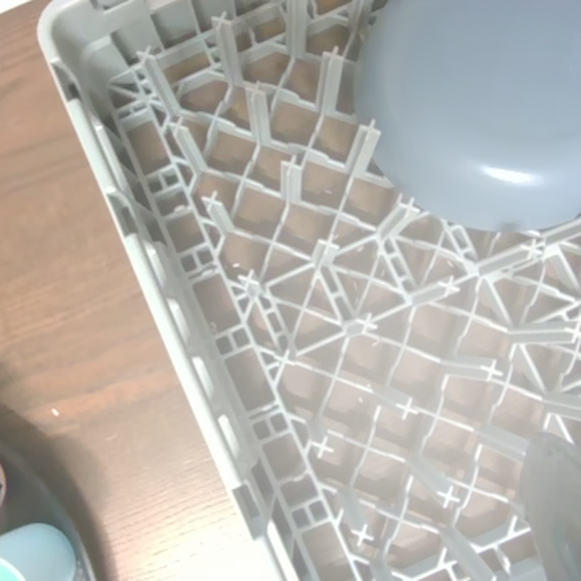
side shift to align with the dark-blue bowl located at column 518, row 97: Right 6 in
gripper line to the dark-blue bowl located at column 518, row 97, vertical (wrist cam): Up 2 in
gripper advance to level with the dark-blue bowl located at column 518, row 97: 10 in
